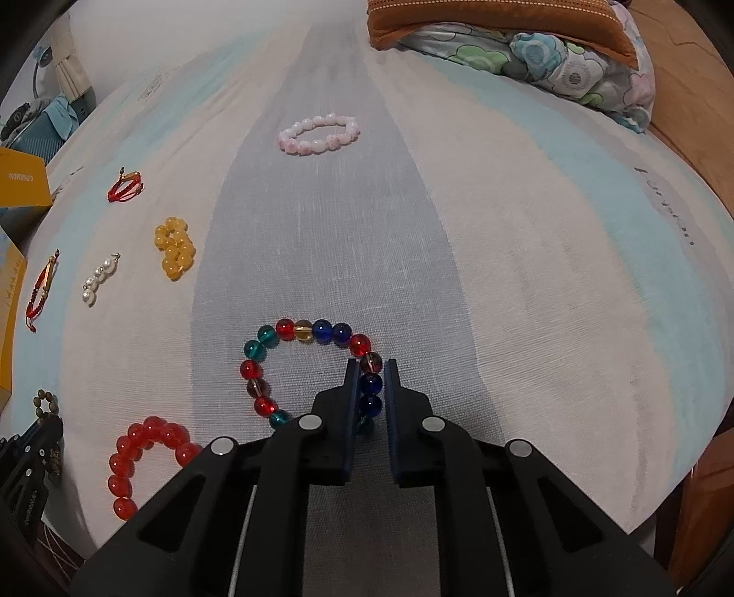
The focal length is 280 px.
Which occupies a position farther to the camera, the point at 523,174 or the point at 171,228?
the point at 523,174

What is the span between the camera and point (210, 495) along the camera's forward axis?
44mm

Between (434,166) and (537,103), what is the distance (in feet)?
1.205

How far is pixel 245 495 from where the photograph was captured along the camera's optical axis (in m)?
0.057

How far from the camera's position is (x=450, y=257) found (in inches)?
6.03

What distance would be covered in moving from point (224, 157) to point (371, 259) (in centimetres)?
18.6

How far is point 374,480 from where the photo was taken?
0.099m

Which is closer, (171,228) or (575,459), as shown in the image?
(575,459)

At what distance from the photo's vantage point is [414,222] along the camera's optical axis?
0.166m

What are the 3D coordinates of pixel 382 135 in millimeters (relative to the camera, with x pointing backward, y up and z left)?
(-224, 148, -7)

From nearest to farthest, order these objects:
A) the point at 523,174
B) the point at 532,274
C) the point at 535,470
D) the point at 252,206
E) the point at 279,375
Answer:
the point at 535,470, the point at 279,375, the point at 532,274, the point at 252,206, the point at 523,174

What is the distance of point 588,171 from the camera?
8.52 inches

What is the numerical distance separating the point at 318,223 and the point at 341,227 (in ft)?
0.049

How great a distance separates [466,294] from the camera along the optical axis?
0.141 meters

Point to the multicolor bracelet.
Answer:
[317,331]

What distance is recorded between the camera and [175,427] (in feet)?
0.328

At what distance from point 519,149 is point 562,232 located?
11.9 centimetres

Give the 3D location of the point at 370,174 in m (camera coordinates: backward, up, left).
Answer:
(-0.190, 0.090, 0.003)
